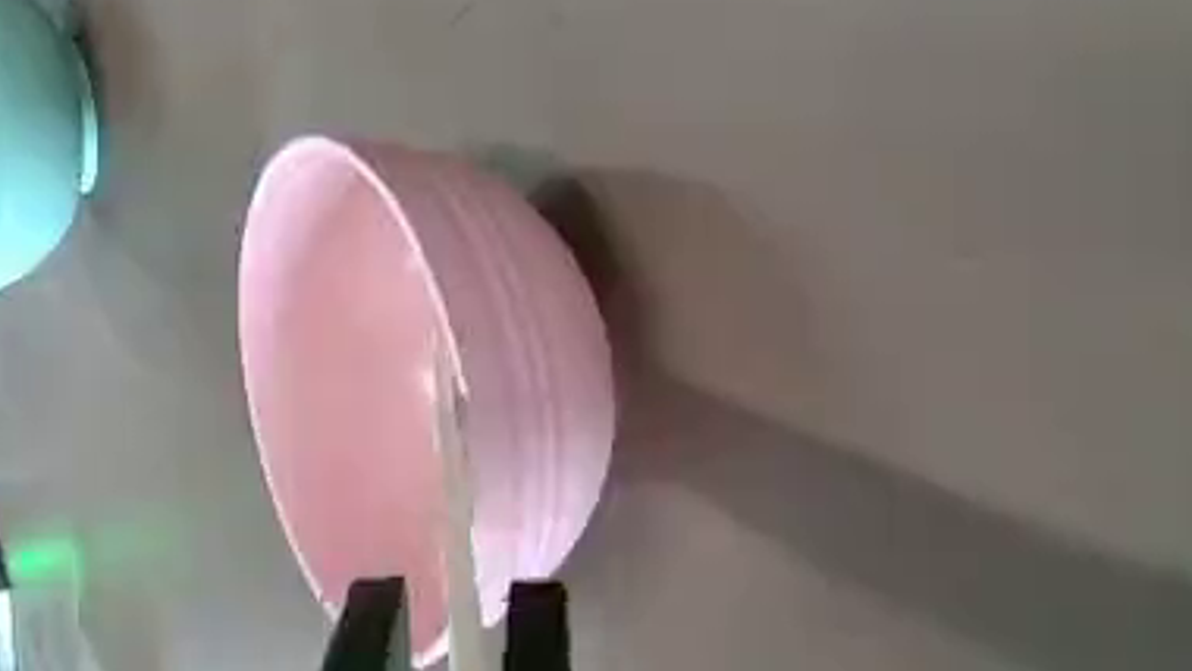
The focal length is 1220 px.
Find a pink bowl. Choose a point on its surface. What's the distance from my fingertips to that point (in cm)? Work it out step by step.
Where the fingertips would meet: at (461, 631), depth: about 15.6 cm
Pink bowl: at (368, 264), depth: about 32.0 cm
Forward = object depth - fingertip depth = 32.0 - 15.6 = 16.4 cm
Right of the fingertips: about -3.3 cm
Down from the fingertips: about -3.9 cm
Distance = sqrt(forward^2 + right^2 + down^2) = sqrt(16.4^2 + (-3.3)^2 + (-3.9)^2) = 17.2 cm
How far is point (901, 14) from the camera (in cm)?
20.2
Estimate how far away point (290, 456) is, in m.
0.319
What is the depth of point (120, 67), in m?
0.602
